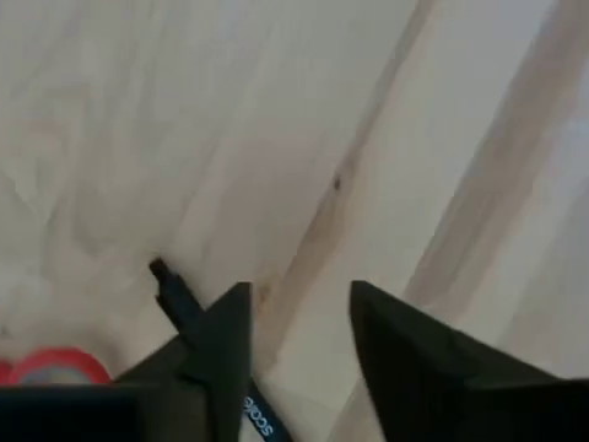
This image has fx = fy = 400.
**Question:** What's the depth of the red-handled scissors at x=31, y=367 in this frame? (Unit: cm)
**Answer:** 14.3 centimetres

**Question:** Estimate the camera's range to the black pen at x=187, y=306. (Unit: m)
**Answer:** 0.151 metres

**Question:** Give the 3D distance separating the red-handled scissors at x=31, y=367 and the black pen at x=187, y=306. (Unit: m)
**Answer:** 0.064 metres

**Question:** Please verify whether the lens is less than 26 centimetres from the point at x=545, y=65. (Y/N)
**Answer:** Y

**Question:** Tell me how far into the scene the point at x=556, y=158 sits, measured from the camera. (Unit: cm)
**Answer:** 17.1 centimetres

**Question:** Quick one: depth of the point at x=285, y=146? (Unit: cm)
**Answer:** 15.7 centimetres

